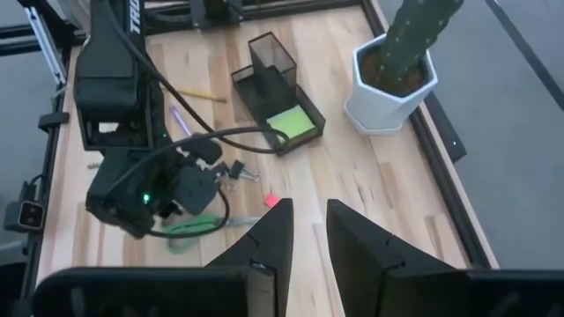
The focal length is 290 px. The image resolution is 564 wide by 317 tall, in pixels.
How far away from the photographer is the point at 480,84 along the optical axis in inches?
66.12

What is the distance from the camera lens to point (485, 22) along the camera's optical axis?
6.177 feet

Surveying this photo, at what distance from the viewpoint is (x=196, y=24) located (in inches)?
26.74

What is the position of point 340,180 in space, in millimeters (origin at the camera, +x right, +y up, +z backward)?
(111, -37, -542)

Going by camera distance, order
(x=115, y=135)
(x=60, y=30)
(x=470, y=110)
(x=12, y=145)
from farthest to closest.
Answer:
1. (x=470, y=110)
2. (x=12, y=145)
3. (x=60, y=30)
4. (x=115, y=135)

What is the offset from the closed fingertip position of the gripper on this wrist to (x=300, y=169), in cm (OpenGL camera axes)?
(2.5, 0.1, -44.3)

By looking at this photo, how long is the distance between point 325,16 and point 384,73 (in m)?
0.348

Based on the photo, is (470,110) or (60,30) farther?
(470,110)

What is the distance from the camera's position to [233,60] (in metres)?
0.662

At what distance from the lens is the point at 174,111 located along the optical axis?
1.981 feet

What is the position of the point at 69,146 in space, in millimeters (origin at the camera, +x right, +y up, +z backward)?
(-432, 28, -574)

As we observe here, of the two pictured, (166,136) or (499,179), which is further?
(499,179)

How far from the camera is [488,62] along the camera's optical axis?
1746 millimetres

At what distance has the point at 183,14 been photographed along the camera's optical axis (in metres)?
0.709

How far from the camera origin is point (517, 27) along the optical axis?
6.106ft

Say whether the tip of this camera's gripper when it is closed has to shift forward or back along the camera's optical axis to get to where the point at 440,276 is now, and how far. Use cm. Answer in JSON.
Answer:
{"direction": "back", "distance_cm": 6.8}

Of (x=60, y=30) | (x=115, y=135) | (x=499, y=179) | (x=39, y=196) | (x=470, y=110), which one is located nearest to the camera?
(x=115, y=135)

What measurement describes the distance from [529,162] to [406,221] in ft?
4.737

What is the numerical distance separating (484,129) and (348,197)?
1449 mm

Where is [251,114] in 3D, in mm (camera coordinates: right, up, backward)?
(-64, 96, -601)

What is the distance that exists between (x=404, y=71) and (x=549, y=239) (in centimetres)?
145.4

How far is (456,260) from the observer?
0.480 meters

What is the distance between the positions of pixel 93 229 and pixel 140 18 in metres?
0.387

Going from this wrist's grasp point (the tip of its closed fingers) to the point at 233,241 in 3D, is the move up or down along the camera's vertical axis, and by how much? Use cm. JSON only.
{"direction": "down", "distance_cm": 12.4}

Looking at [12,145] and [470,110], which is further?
[470,110]

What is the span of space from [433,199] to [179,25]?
68.6 cm

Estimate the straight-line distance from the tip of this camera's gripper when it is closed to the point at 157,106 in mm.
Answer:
260
